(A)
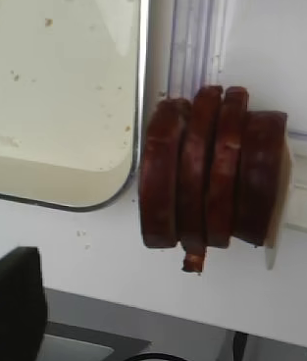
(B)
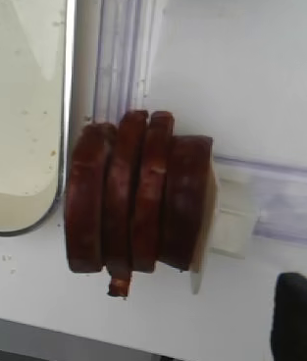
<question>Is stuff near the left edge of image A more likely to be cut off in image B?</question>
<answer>yes</answer>
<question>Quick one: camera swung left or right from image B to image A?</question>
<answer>left</answer>
